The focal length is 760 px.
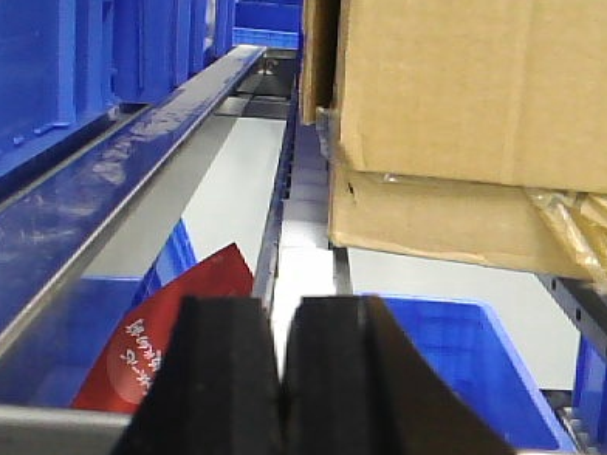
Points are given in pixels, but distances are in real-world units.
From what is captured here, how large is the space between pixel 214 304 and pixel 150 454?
1.24 inches

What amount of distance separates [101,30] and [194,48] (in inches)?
8.19

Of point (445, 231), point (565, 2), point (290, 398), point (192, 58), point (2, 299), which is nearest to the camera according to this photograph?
point (290, 398)

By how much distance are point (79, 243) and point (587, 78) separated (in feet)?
0.666

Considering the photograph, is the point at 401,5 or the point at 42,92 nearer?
the point at 401,5

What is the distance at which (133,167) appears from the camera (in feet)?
1.419

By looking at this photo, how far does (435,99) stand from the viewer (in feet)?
0.941

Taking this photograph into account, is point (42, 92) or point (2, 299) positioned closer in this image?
point (2, 299)

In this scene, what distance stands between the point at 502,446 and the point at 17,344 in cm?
17.9

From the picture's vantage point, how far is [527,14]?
0.907ft

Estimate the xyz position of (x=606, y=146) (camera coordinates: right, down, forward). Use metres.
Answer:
(0.113, -0.031, 0.292)

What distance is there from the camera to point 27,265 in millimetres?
271

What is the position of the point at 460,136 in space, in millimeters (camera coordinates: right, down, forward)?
(60, -34, 291)

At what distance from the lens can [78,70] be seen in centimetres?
48.4

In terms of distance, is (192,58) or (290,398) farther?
(192,58)

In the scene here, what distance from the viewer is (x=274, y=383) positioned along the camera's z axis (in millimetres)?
92

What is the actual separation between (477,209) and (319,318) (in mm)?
221

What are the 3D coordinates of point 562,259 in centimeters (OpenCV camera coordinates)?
(10.4, 1.2, 31.6)

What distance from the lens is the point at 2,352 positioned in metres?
0.217

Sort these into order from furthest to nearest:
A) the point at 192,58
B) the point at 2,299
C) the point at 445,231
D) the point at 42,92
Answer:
the point at 192,58 → the point at 42,92 → the point at 445,231 → the point at 2,299

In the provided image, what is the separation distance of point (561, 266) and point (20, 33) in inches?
11.00

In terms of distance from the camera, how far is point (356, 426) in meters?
0.086

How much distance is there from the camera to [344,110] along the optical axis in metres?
0.289
